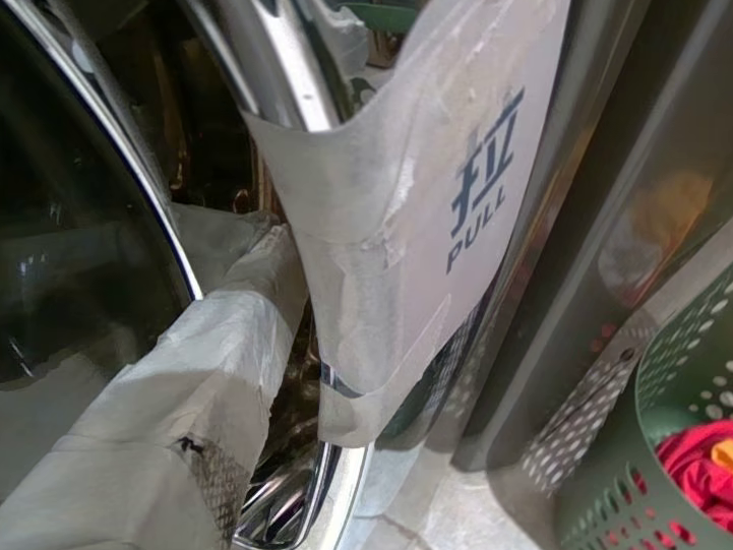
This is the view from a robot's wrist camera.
the surface at [673, 43] camera range (centimeters) = 21
distance from camera to the surface at [678, 138] (centimeters) = 27
distance from the surface at [718, 45] to the surface at [678, 138] (centimeters) = 5
range to the surface at [718, 45] (centimeters) = 22
